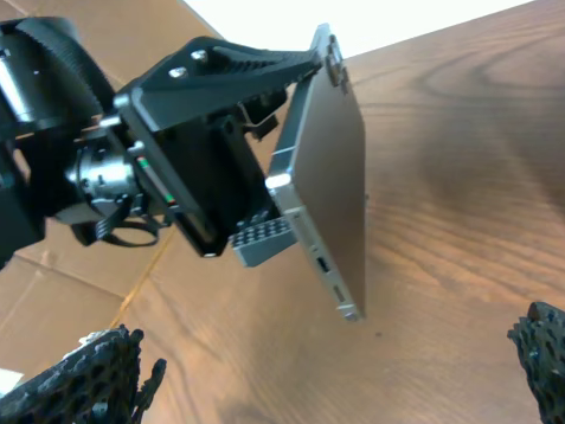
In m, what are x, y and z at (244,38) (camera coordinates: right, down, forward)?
(-0.078, -0.370, 0.824)

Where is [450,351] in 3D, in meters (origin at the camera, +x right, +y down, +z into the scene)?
(0.128, 0.106, 0.282)

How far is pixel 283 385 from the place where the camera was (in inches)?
15.52

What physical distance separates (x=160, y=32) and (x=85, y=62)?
0.664 metres

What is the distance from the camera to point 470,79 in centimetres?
41.9

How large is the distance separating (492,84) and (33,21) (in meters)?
0.399

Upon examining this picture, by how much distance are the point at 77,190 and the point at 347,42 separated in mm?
555

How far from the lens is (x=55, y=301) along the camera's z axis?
801 mm

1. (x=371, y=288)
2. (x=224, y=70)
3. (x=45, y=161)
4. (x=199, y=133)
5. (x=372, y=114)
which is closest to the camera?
(x=224, y=70)

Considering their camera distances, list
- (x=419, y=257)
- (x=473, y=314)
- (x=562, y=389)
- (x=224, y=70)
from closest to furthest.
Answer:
(x=562, y=389)
(x=224, y=70)
(x=473, y=314)
(x=419, y=257)

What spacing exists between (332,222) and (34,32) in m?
0.197

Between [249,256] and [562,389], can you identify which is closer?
[562,389]

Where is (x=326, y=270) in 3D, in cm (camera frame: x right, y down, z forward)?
(1.6, 2.0, 13.3)

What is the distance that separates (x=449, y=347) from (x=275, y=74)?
0.241 m

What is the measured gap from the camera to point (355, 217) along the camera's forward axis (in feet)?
0.570

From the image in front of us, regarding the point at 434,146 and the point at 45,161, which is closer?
the point at 45,161

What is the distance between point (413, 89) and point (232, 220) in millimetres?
363

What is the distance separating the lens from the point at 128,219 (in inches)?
9.35

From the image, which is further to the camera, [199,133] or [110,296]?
[110,296]

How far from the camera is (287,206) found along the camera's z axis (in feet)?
0.387

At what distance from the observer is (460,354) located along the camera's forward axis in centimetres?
27.5

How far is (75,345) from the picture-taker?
0.830 m

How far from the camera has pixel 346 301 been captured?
0.139 m
